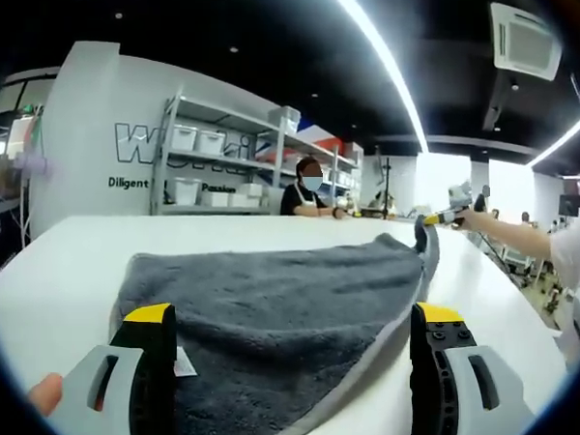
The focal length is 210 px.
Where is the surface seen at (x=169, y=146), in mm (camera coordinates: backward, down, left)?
(-1620, -672, 1142)

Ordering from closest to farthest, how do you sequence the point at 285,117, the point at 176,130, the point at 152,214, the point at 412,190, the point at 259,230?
the point at 259,230 < the point at 176,130 < the point at 152,214 < the point at 285,117 < the point at 412,190

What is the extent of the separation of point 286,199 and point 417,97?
334.6 cm

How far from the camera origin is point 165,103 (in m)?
1.975

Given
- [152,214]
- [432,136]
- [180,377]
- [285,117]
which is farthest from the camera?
[432,136]

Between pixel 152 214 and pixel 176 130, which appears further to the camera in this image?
pixel 152 214

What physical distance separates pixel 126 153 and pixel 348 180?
4325 mm

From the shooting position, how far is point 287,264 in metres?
0.354

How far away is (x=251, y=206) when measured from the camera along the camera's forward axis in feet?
8.331

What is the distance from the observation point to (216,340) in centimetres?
13.8

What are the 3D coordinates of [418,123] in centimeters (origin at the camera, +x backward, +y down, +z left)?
(-309.5, -182.7, -247.3)

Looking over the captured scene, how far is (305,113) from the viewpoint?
12.918 ft

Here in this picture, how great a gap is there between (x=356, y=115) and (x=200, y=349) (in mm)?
4719

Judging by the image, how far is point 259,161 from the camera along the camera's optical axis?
3244 millimetres

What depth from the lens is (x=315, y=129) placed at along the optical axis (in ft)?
14.430

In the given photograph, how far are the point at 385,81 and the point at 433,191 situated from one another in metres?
3.850

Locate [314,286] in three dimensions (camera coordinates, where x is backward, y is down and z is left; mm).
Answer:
(-274, 96, -34)

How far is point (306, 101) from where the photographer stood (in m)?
3.423

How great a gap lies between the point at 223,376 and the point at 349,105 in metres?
4.341

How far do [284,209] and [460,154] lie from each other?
5.805 metres

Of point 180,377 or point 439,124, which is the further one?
point 439,124

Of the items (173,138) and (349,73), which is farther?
(349,73)

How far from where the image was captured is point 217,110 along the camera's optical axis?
1998mm
